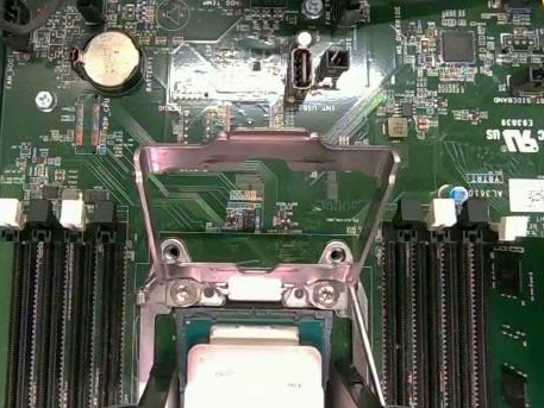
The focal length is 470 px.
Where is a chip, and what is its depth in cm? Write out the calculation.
Pixel: (457, 44)
Endpoints: (442, 46), (474, 46)
Apparent size = 474 - 442 = 32 px
Real size ~ 1.1 cm
Distance from the camera = focal length * real size / apparent size = 470 * 1.1 / 32 = 16.2 cm
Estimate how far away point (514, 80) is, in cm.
16.5
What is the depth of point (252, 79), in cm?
16.7
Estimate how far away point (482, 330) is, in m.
0.152
